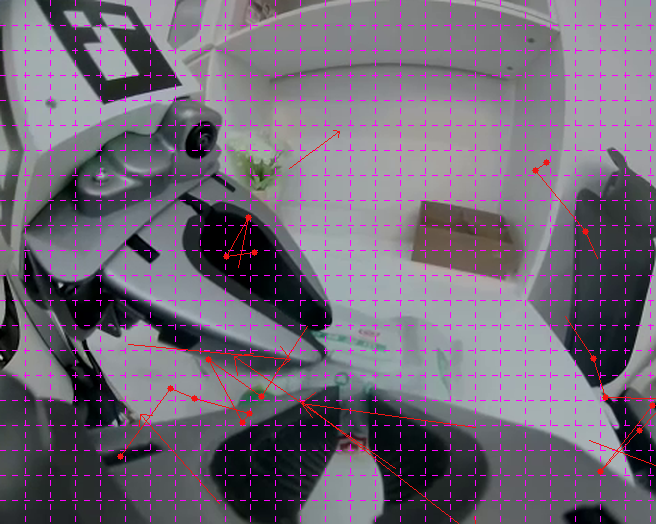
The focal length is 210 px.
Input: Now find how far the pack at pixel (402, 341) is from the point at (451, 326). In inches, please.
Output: 5.4
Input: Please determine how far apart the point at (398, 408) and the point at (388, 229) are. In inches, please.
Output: 21.0
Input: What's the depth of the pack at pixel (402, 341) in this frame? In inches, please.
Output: 5.1
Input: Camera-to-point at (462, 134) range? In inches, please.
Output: 16.5
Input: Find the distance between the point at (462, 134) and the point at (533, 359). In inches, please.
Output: 20.7
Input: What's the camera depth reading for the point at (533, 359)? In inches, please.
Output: 5.8
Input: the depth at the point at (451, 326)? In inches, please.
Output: 8.6
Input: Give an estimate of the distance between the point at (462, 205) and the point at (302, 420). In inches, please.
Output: 22.9
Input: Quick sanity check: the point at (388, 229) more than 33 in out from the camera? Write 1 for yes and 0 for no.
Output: 0
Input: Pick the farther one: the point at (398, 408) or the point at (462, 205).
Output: point at (462, 205)
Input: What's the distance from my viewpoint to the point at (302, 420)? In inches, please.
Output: 2.8
